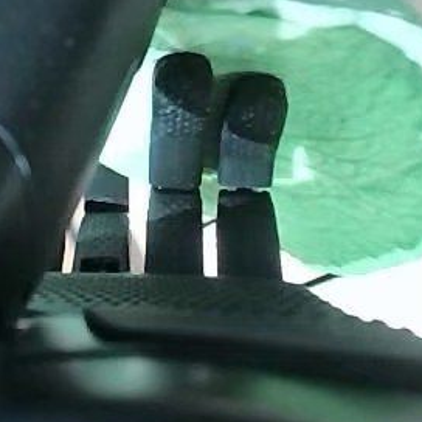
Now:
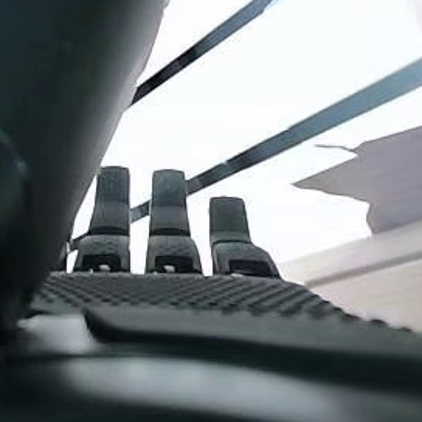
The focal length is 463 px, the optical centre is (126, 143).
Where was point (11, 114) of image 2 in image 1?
on the gripper
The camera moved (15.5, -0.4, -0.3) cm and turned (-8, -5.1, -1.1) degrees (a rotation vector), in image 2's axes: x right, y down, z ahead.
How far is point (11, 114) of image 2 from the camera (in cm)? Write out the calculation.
Match in image 1: it moves with the camera, so can't triangulate
Depth ≈ 5.8 cm
